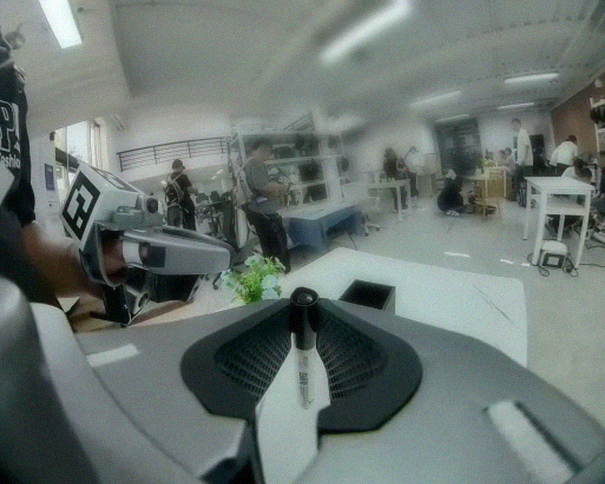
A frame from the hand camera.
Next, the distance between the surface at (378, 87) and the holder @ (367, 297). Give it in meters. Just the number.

4.5

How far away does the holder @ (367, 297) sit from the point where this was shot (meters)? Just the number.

0.4

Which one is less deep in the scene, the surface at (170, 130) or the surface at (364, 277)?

surface at (364, 277)

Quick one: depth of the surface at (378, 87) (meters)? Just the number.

2.8

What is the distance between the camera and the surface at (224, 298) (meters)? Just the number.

1.9

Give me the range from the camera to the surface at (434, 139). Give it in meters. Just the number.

4.5

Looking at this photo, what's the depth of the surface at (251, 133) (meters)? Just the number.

2.0

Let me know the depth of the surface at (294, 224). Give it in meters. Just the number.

2.3

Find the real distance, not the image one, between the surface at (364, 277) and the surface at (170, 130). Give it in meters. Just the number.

9.2

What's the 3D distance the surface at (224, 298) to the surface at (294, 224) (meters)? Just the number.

1.2

